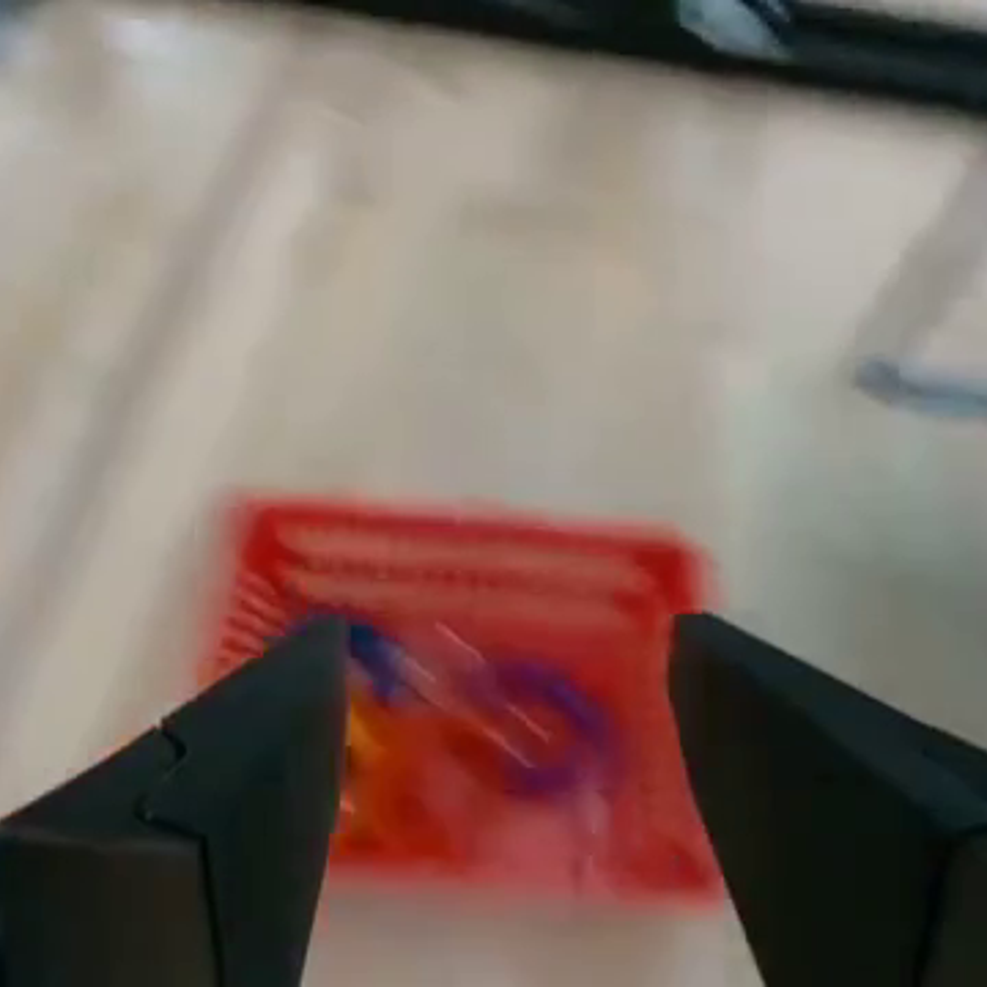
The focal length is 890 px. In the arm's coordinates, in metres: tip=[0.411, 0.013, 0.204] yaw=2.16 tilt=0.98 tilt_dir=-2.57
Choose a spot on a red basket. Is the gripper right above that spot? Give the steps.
Red basket: at (560, 593)
Going straight down, the gripper lands at: (433, 938)
Error right in the image ≈ 0.043 m
Error up in the image ≈ 0.105 m
Image right, in the arm's axes = (cos(yaw), sin(yaw)) = (cos(2.16), sin(2.16)) = (-0.556, 0.831)
Image up, in the arm's axes = (-sin(yaw), cos(yaw)) = (-0.831, -0.556)
Move = error right × image right + error up × image up = 0.043 × (-0.556, 0.831) + 0.105 × (-0.831, -0.556) = (-0.111, -0.023) m
Goal = tip + move = (0.411, 0.013) + (-0.111, -0.023) = (0.300, -0.010) m
Length of the move = √((-0.111)² + (-0.023)²) = 0.113 m
Lined up (within 0.02 m)? 0.113 ≥ 0.02, so no
